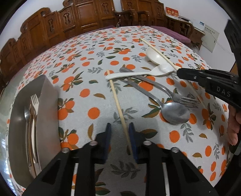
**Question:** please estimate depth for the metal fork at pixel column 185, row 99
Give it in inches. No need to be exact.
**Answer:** Approximately 6 inches.

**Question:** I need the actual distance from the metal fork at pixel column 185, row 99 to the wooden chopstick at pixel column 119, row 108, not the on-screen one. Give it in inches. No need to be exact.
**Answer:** Around 5 inches, point to point.

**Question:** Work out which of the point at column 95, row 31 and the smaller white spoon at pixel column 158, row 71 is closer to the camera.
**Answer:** The smaller white spoon at pixel column 158, row 71, by the look of it.

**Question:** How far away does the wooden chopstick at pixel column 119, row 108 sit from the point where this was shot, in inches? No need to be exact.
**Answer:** Depth: 6 inches.

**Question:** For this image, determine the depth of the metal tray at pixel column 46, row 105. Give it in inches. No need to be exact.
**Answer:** Around 5 inches.

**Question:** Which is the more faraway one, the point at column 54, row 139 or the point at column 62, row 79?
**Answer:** The point at column 62, row 79 is deeper.

